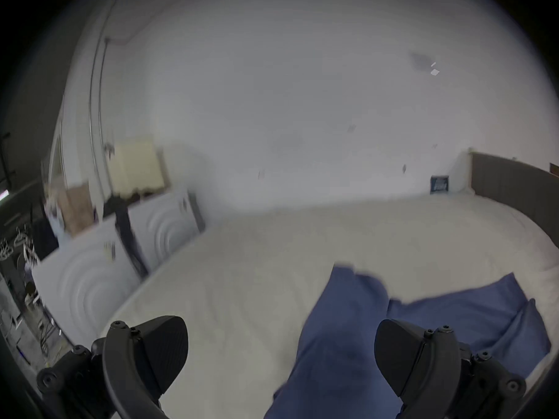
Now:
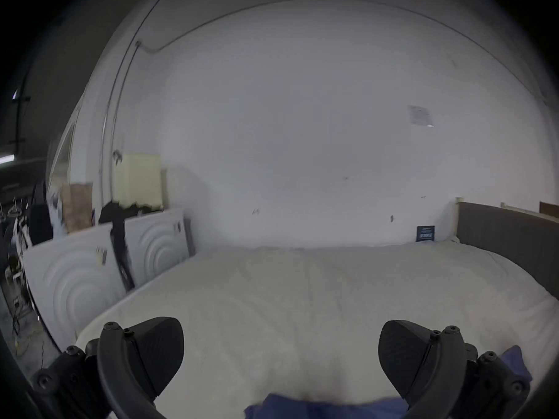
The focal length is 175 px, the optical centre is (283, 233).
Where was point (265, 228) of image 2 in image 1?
[273, 190]
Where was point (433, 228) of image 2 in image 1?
[446, 178]
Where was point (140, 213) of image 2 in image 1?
[142, 199]
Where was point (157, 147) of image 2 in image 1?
[148, 131]
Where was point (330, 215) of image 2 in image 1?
[339, 169]
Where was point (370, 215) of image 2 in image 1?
[380, 166]
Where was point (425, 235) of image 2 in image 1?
[439, 186]
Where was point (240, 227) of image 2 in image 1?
[246, 193]
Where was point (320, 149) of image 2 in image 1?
[320, 101]
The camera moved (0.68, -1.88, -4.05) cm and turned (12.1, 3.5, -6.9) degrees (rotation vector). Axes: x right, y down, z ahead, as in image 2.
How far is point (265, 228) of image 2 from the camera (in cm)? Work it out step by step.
Match in image 1: (273, 190)
Lens distortion: small
With the camera's turn undone = (273, 190) rotated by (-12.1, -3.5, 6.9) degrees = (266, 226)
Disparity in y = 226 − 228 = -2 px, too small to triangulate
Depth ≈ 127.2 cm
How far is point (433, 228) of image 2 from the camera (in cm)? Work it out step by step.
Match in image 1: (446, 178)
Lens distortion: too large to triangulate
Depth ≈ 101.4 cm
